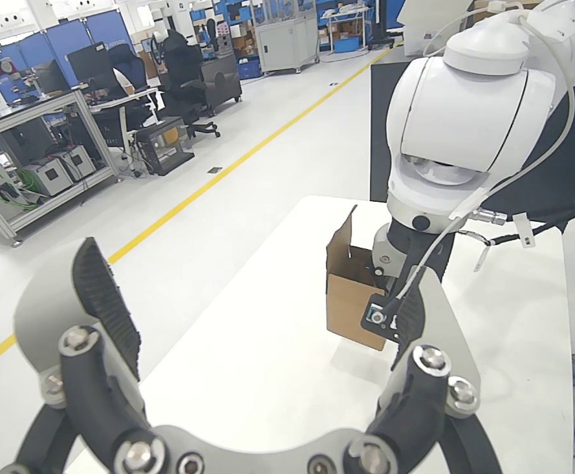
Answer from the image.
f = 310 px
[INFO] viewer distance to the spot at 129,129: 3.04 m
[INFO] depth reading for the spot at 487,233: 0.69 m
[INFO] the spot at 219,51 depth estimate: 4.52 m
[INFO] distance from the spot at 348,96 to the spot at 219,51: 2.06 m
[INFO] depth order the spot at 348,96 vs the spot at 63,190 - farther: the spot at 348,96
